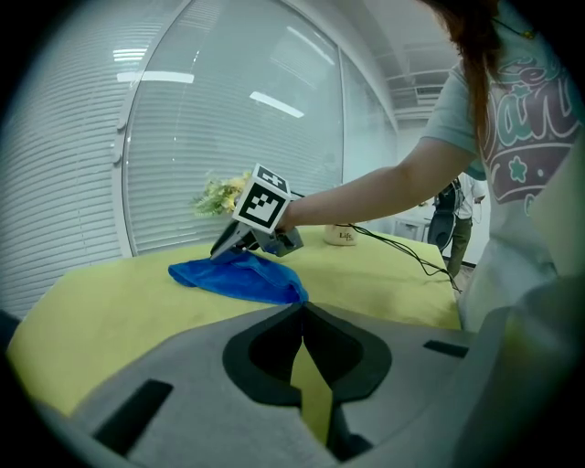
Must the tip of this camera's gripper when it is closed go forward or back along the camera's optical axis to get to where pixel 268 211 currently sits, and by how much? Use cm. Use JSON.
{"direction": "forward", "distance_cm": 8.9}

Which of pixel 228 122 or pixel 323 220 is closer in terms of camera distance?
pixel 323 220

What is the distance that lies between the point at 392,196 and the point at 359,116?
52.78 inches

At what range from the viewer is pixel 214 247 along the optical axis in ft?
0.827

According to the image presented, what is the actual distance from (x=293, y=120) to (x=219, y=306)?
74.7cm

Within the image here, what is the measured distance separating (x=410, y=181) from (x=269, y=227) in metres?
0.226

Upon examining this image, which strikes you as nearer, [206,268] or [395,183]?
[395,183]

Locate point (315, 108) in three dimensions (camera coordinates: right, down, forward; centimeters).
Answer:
(10.4, -70.4, 60.9)

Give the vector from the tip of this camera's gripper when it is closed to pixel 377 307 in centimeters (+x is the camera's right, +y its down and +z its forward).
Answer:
(11.0, 5.5, 6.3)

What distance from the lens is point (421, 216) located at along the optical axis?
1981 millimetres

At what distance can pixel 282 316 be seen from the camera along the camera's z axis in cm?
8.4

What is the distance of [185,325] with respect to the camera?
4.74 inches

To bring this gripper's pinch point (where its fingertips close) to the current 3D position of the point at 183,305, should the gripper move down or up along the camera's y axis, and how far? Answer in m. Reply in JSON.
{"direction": "down", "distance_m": 0.048}

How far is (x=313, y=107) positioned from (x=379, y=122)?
4.675 feet

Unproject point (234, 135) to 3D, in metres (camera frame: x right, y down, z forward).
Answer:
(-0.219, -0.346, 0.400)

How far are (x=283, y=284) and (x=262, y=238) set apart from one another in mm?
81

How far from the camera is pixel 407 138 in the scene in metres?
1.964

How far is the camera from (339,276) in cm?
26.0

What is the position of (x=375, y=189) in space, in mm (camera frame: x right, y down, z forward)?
(119, -68, 189)

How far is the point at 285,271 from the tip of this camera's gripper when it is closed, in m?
0.127

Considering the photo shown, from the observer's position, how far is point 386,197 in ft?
0.611

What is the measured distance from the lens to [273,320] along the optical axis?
0.078 meters

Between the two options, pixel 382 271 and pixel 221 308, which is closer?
pixel 221 308

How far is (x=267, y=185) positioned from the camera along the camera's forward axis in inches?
7.13

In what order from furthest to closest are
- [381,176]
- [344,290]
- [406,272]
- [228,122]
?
[228,122]
[406,272]
[344,290]
[381,176]

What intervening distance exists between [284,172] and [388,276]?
550 mm

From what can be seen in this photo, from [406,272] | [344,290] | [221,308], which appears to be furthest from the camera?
[406,272]
